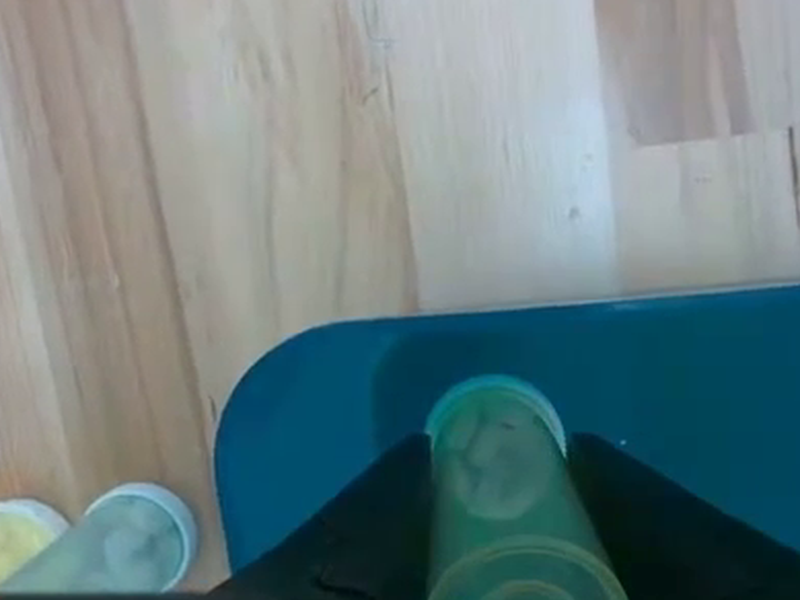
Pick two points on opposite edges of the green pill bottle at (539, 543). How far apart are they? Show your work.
True size ≈ 2.0 cm
Edges: (430, 543), (601, 543)
Size in pixels = 601 − 430 = 171 px
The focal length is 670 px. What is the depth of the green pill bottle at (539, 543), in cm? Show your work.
Depth = focal length × true size ÷ size in pixels = 670 × 2.0 ÷ 171 = 7.8 cm
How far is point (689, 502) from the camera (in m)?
0.079
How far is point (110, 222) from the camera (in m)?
0.147
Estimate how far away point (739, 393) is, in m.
0.146
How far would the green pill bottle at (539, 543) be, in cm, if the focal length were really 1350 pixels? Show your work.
Depth = focal length × true size ÷ size in pixels = 1350 × 2.0 ÷ 171 = 15.8 cm
